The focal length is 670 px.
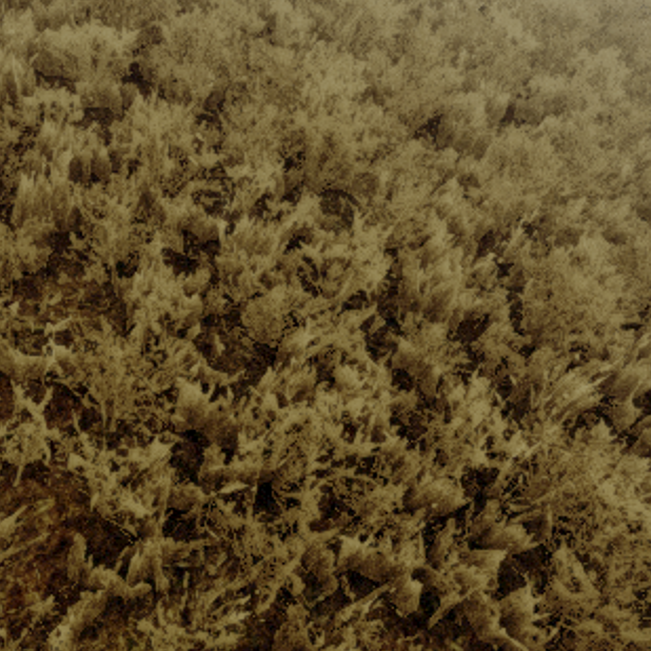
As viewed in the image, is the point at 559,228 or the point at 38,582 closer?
the point at 38,582

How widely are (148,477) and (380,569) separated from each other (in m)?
1.13

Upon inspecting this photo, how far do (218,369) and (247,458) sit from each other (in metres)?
0.77

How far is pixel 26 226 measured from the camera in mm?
3615

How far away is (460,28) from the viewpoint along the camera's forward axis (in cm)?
626

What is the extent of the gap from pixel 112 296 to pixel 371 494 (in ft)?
5.73

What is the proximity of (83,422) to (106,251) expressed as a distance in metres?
0.98

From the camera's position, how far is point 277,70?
15.0 feet

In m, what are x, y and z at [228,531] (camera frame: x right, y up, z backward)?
(-0.45, -0.92, -3.22)

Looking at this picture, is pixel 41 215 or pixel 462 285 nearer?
pixel 41 215

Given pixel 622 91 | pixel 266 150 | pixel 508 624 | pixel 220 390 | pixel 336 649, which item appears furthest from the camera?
pixel 622 91

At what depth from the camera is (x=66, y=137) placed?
12.8 feet

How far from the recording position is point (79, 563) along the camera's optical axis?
2769mm

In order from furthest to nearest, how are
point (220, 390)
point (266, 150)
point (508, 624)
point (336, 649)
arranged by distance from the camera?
point (266, 150) → point (220, 390) → point (508, 624) → point (336, 649)

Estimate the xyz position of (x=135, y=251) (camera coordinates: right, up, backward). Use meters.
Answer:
(-1.14, 0.46, -3.95)

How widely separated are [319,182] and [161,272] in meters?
1.63

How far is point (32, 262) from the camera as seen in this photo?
3301mm

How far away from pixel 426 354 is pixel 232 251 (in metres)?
1.29

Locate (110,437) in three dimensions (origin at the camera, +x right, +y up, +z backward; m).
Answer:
(-1.03, -0.51, -3.27)

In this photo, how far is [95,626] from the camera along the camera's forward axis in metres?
2.81

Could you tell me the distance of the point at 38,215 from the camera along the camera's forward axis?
12.1ft

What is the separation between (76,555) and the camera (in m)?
2.73
